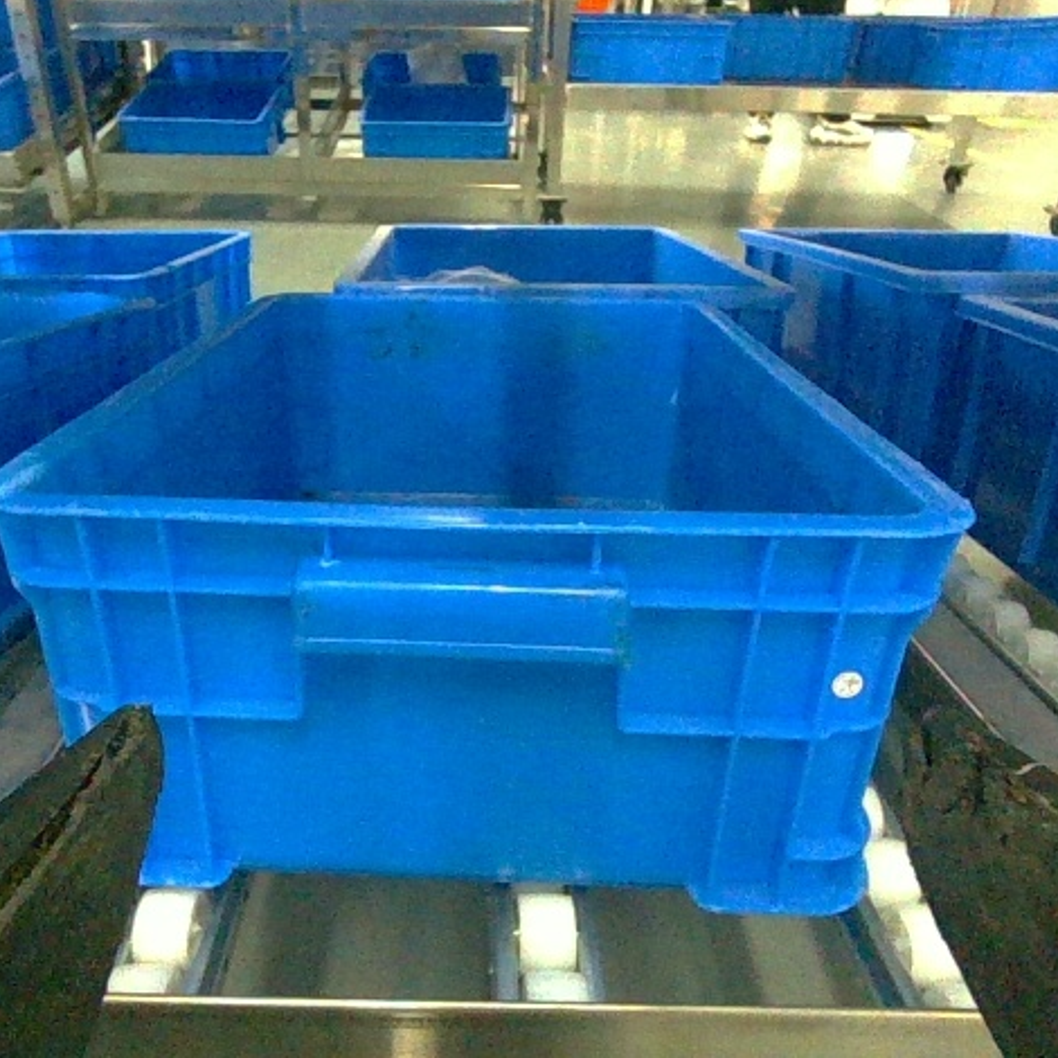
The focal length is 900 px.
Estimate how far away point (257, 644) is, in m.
0.297
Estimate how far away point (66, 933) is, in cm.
7.9
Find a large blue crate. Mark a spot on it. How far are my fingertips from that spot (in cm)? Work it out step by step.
Where the fingertips would meet: at (524, 741), depth ≈ 10.1 cm
Large blue crate: at (476, 586), depth ≈ 27.0 cm
Ahead = object depth - fingertip depth = 27.0 - 10.1 = 16.9 cm
Right of the fingertips ≈ 0.1 cm
Down from the fingertips ≈ -0.8 cm
Straight-line distance = √(ahead² + right² + down²) = √(16.9² + 0.1² + (-0.8)²) = 16.9 cm
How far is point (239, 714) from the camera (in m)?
0.305
